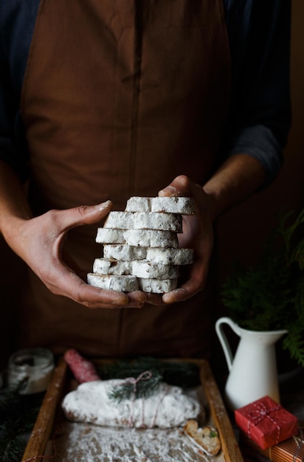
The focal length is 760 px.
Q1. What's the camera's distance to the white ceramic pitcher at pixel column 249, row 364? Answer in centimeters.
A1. 122.9 centimeters

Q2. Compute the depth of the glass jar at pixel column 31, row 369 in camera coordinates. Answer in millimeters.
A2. 1294 millimeters

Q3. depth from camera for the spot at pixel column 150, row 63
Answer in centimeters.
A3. 123.2 centimeters

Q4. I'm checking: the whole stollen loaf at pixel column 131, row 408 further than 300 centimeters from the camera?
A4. no

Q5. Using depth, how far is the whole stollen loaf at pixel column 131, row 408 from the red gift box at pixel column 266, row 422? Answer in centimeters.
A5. 20.9 centimeters

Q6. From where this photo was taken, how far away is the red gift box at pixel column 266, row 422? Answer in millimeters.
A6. 1138 millimeters

